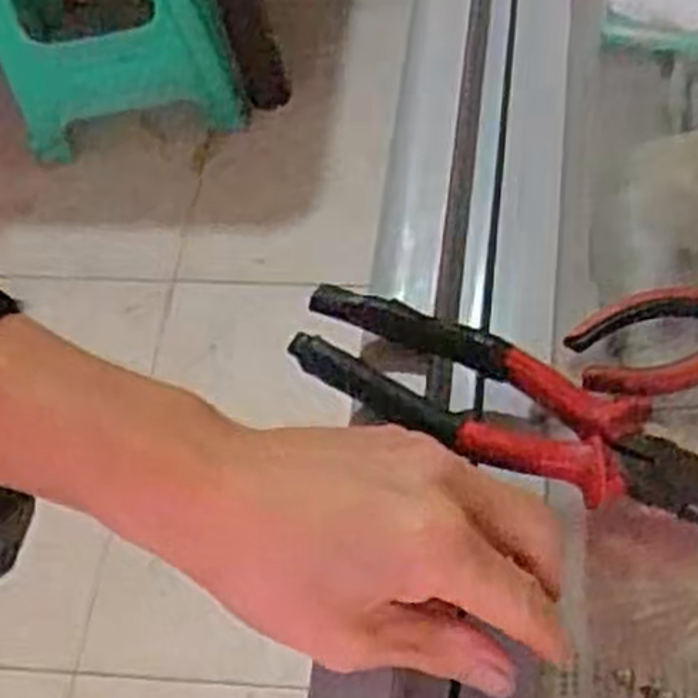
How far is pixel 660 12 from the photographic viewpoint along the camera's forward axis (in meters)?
0.53

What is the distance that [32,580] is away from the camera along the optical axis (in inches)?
49.92

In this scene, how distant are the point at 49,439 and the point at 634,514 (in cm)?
34.1

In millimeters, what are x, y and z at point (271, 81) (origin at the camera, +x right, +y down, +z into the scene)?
(-114, -403, 1636)

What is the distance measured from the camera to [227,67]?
63.73 inches

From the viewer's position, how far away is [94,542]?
127.1cm

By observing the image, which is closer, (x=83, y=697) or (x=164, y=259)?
(x=83, y=697)

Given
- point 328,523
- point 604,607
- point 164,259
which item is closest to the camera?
point 328,523

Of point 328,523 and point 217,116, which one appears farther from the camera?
point 217,116

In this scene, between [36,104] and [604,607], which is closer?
[604,607]

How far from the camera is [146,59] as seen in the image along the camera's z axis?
1606mm

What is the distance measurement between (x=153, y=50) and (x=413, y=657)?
1399mm

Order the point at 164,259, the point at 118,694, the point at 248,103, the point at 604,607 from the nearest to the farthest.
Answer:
1. the point at 604,607
2. the point at 118,694
3. the point at 164,259
4. the point at 248,103

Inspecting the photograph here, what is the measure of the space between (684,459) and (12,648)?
3.483ft

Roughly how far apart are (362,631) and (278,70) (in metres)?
1.40

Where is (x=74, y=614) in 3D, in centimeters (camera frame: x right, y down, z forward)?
(-33.5, 32.7, 125.3)

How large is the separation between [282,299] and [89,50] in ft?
1.58

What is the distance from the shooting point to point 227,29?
160.7cm

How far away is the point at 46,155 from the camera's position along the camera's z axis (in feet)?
5.61

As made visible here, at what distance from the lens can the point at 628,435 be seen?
404 millimetres

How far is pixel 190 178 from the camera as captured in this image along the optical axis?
1.69 m

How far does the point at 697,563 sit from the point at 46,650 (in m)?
0.94

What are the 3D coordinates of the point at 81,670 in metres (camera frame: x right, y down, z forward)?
(-0.322, 0.388, 1.224)
